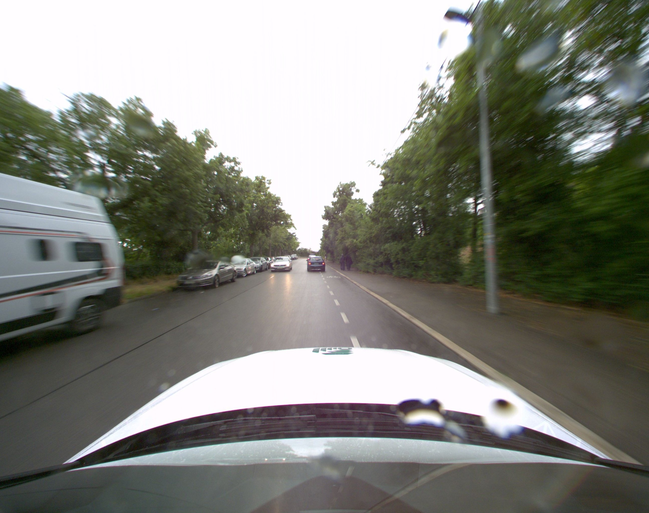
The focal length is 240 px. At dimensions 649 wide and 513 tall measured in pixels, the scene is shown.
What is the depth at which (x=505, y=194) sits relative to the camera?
6542mm

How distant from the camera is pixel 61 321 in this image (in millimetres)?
4690

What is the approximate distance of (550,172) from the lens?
6.08 m

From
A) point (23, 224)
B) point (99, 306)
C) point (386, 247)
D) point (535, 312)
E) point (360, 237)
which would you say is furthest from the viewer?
point (360, 237)

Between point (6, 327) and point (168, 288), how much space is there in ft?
26.6

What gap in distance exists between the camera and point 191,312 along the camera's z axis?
680 centimetres

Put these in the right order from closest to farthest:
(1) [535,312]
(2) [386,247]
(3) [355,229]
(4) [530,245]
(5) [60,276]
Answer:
1. (5) [60,276]
2. (1) [535,312]
3. (4) [530,245]
4. (2) [386,247]
5. (3) [355,229]

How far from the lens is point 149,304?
8.33 meters

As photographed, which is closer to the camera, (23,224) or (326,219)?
(23,224)

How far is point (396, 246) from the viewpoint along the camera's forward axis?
14.9 m

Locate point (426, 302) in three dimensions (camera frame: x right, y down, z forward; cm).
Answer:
(295, 141, 738)

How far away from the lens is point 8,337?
3859mm

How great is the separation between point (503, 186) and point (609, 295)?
11.5ft

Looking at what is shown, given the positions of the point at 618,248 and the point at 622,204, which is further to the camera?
the point at 618,248

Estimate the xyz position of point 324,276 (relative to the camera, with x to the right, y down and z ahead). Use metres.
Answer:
(-0.32, 1.52, 17.08)

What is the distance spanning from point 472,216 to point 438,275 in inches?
135

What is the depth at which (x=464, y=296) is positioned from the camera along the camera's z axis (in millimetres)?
8172

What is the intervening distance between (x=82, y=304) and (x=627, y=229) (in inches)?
490

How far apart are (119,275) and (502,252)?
11670 millimetres

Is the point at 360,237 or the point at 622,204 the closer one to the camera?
the point at 622,204

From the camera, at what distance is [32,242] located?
424cm

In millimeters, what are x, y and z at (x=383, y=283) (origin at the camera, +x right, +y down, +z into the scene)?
(2744, 1409, 12231)

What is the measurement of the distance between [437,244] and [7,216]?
43.3 feet
